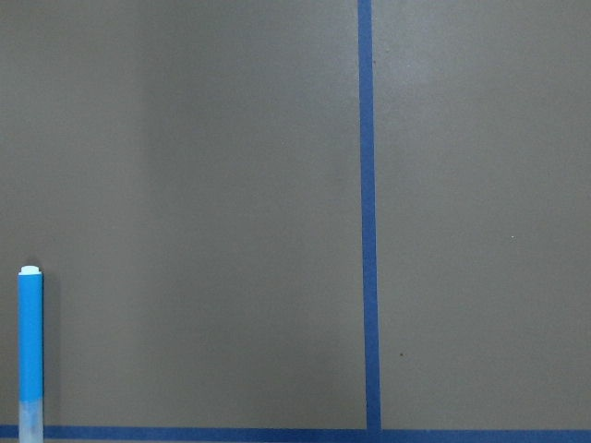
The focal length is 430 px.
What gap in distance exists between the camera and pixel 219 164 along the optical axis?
325 millimetres

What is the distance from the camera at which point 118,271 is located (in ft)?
1.069

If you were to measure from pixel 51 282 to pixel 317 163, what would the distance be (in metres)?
0.225

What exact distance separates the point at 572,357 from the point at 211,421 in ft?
0.858

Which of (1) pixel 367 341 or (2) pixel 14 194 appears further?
(2) pixel 14 194

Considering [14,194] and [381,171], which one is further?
[14,194]

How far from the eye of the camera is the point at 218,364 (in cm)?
31.6

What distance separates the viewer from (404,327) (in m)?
0.307

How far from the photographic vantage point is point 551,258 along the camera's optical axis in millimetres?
302

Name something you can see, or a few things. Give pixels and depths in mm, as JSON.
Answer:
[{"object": "blue pen", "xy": [30, 350], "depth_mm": 315}]

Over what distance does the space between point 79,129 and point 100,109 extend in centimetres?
2.3

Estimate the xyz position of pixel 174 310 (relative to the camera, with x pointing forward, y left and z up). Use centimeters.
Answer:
(32.1, 9.2, -6.8)

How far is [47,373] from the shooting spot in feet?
1.066

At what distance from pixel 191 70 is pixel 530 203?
27.2cm

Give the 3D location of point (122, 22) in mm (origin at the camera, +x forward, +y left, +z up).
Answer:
(338, 138, 157)

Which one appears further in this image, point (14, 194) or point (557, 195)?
point (14, 194)

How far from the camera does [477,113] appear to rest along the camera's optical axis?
1.024ft

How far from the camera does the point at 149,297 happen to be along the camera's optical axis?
0.323m
